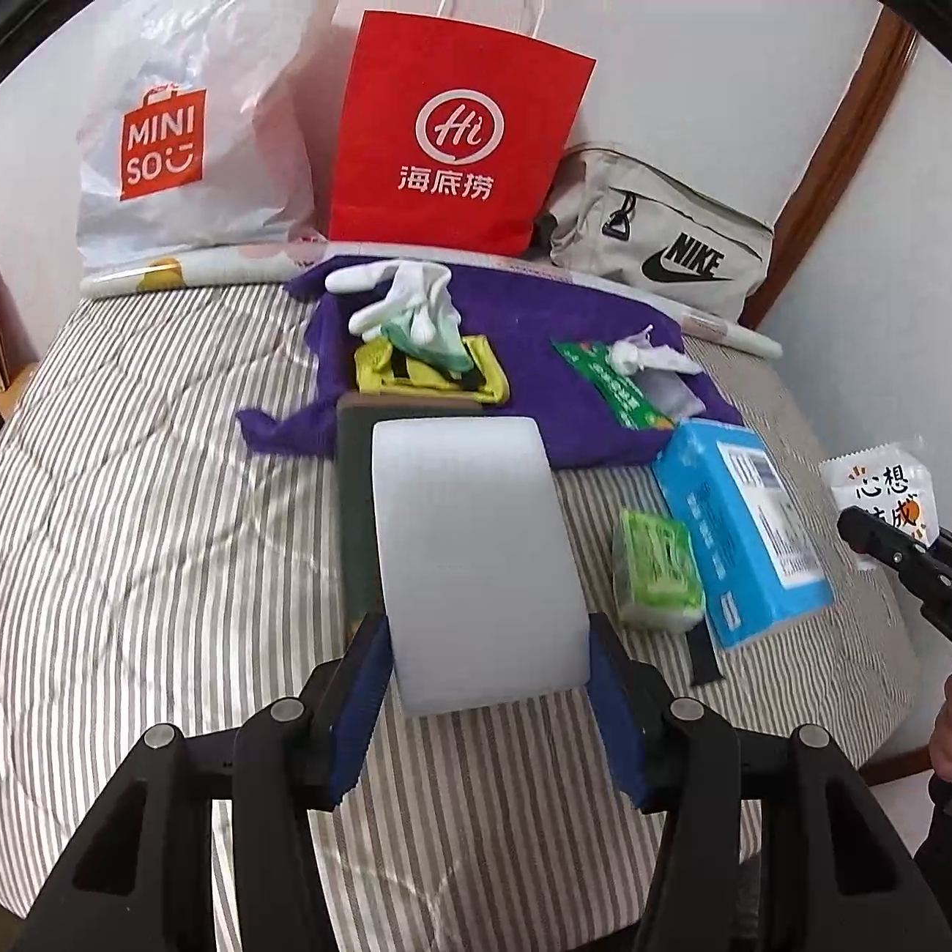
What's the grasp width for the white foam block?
~5.5 cm

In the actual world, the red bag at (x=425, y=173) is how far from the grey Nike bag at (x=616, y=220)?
~22.4 cm

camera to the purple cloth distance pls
~40.4 cm

